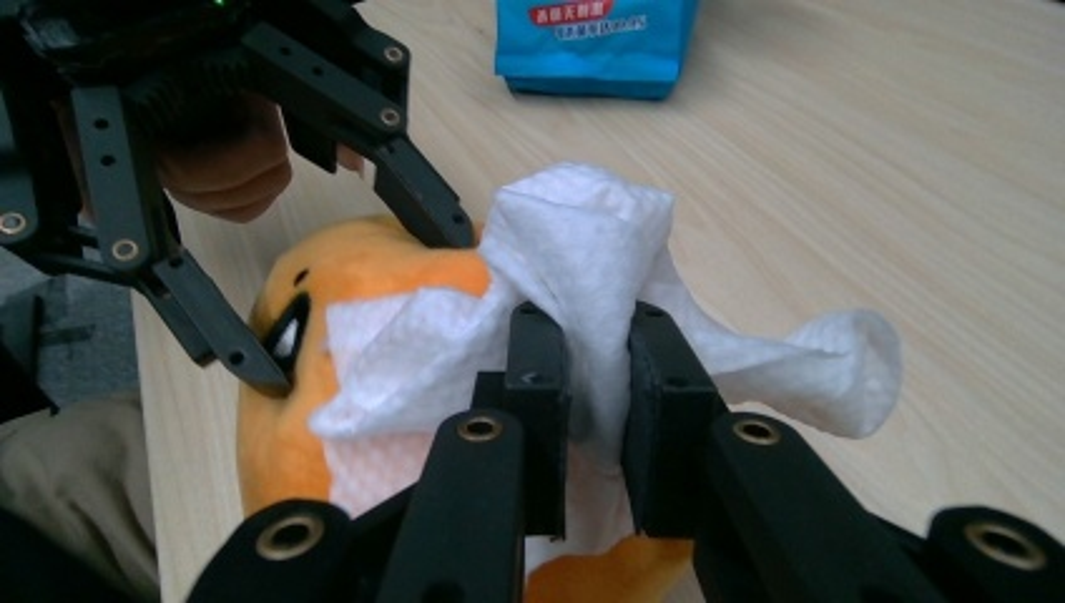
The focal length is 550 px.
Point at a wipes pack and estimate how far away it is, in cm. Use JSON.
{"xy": [578, 46], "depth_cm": 31.7}
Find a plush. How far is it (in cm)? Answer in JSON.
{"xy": [360, 260], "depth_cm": 13.6}
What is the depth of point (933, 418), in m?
0.20
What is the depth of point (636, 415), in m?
0.08
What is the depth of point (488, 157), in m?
0.32
